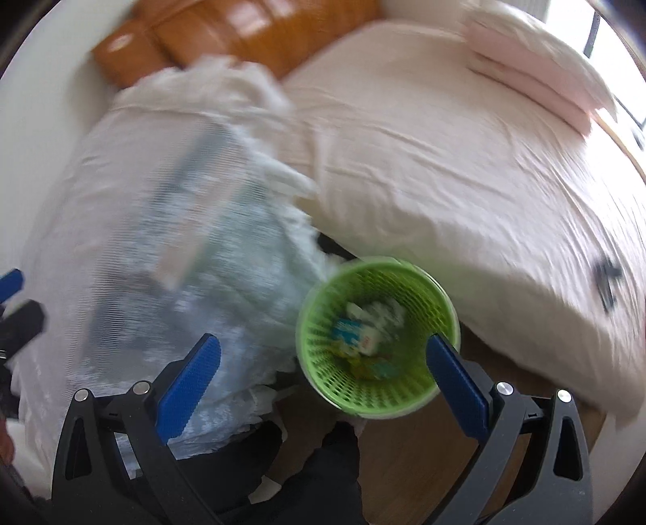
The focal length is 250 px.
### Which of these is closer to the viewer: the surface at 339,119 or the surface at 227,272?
Going with the surface at 227,272.

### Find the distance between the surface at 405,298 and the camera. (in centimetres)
Roughly 52.1 cm from the viewpoint.

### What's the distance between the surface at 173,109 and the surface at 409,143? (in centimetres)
I'd say 50.8 cm.

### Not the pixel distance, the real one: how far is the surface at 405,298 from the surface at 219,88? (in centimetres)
Looks like 50.6 cm.

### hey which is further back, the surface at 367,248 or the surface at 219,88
The surface at 367,248 is further.

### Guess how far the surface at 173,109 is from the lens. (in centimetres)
Around 21.6 cm.

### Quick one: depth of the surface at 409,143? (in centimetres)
Somewhere near 52.4 cm.

